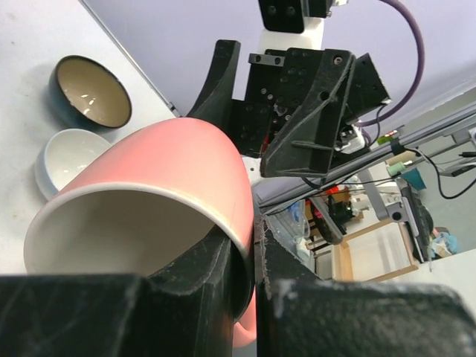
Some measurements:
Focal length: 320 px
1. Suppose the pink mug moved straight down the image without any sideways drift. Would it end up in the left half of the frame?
yes
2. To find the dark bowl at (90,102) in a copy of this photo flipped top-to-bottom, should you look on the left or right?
left
